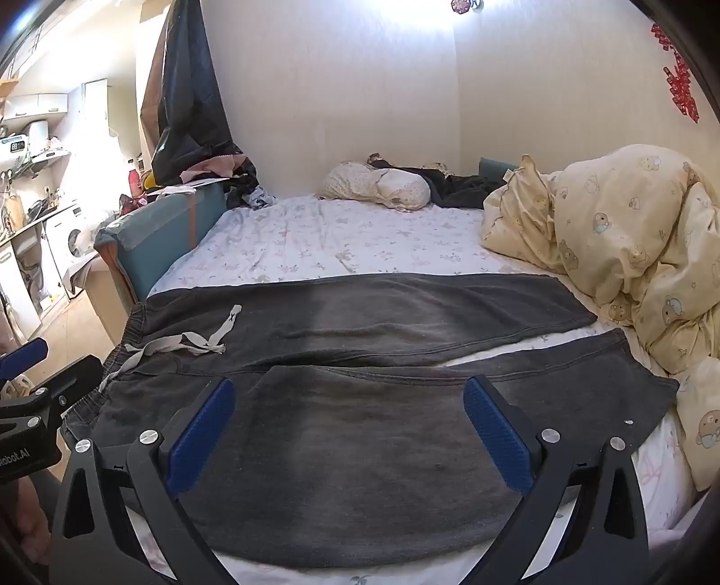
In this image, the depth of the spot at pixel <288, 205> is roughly 52 in.
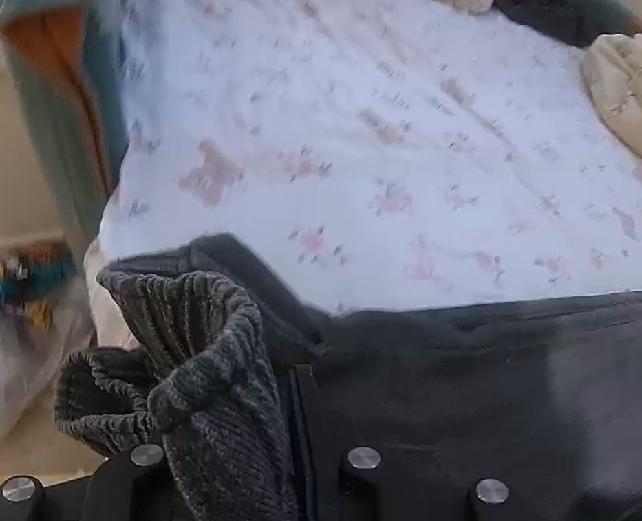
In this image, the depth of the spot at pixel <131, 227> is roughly 13 in.
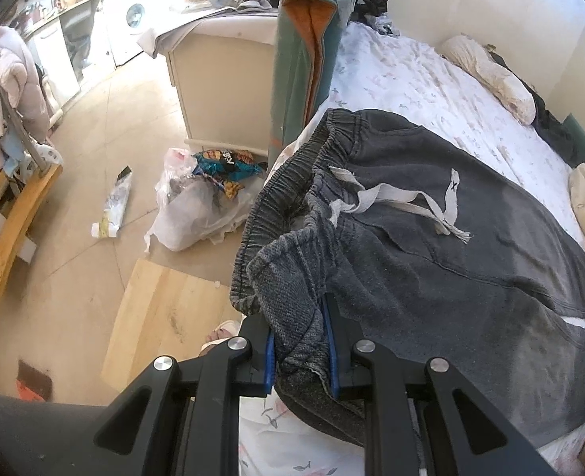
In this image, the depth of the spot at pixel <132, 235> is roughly 29 in.
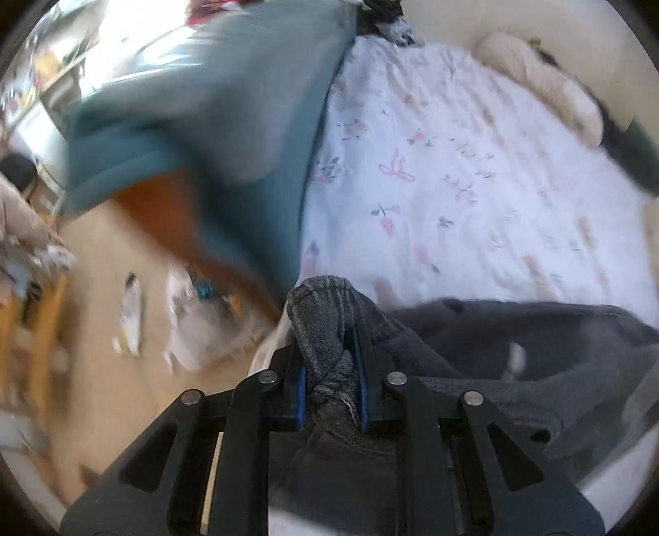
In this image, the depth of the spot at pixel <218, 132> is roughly 3 in.
